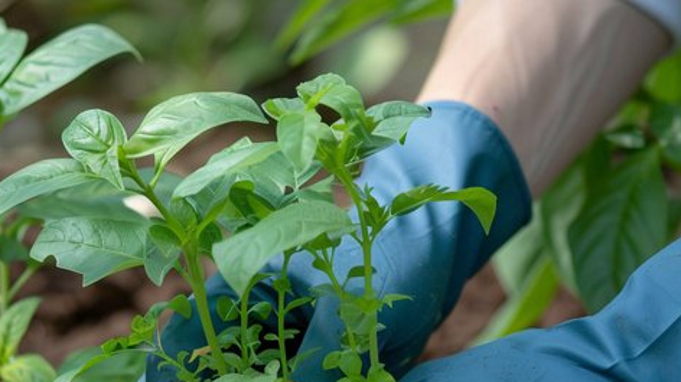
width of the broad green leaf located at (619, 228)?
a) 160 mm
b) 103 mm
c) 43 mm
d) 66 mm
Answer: c
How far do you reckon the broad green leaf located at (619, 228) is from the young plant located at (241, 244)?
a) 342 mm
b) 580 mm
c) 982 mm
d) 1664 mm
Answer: a
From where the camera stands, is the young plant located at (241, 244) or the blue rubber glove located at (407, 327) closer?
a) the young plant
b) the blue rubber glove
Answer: a
